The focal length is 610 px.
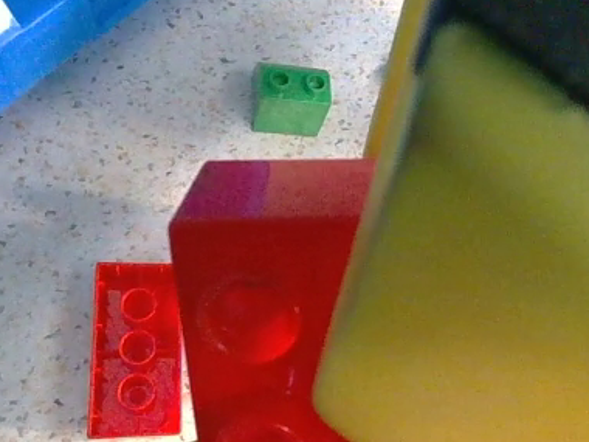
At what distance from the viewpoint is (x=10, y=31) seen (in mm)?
221

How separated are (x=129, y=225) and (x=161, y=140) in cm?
4.4

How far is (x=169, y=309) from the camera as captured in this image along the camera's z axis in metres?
0.230

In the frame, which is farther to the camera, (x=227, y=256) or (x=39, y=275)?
(x=39, y=275)

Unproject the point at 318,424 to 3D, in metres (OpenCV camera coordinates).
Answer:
(0.003, 0.021, 0.062)

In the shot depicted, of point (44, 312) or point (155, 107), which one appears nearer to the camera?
point (44, 312)

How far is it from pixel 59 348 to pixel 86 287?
0.026 metres

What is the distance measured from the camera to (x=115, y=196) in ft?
0.869

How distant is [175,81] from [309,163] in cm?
23.5

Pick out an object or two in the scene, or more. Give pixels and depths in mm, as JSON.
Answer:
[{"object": "long red brick", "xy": [262, 349], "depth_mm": 60}]

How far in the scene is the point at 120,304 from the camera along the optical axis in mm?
227

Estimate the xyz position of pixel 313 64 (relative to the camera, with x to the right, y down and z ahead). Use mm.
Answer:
(10, -79, 313)

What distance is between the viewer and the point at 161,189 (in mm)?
270

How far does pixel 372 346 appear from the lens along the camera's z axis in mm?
44

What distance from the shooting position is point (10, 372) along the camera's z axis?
23.1 centimetres

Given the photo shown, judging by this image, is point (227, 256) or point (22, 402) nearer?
point (227, 256)

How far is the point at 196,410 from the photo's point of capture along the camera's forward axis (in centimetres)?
6.2

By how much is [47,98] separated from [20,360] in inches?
4.55
